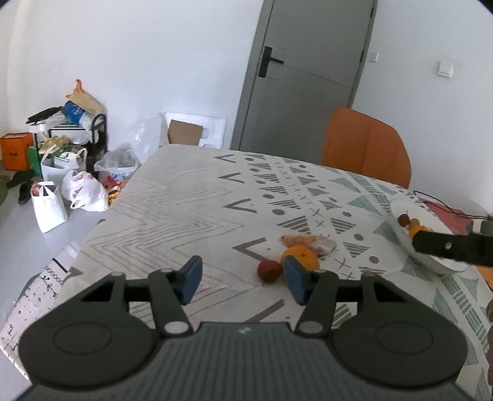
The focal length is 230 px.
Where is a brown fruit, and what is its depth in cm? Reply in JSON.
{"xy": [269, 270], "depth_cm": 21.8}
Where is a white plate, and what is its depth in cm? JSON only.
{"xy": [420, 213], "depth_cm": 39.2}
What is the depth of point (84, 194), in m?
1.15
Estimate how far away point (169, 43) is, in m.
1.25
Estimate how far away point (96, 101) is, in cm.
135.5
